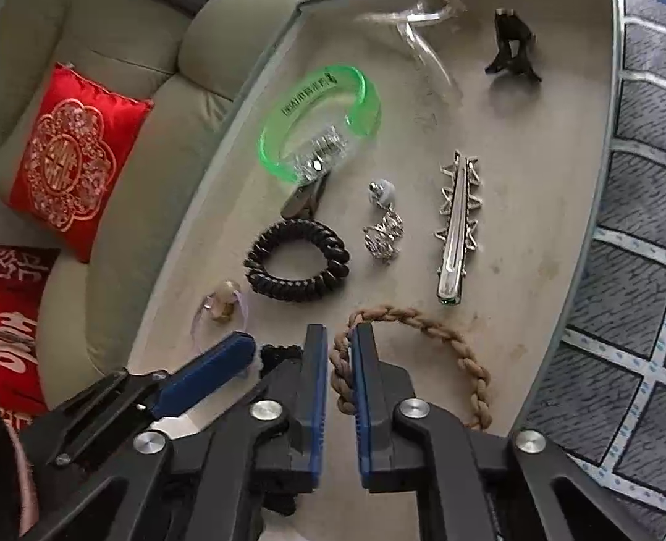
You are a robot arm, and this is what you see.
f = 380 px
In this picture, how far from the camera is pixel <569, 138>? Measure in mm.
125
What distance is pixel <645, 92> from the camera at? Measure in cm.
10.7
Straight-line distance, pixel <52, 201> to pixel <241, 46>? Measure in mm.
629
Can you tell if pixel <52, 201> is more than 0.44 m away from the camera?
yes
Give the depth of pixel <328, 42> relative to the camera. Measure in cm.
22.7
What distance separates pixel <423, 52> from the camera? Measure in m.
0.144
